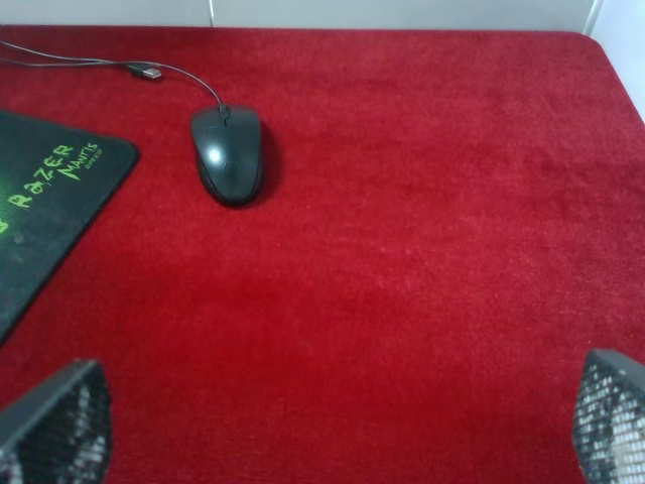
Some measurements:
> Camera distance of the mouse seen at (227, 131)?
48.6cm
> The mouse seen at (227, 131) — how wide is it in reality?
5.1cm
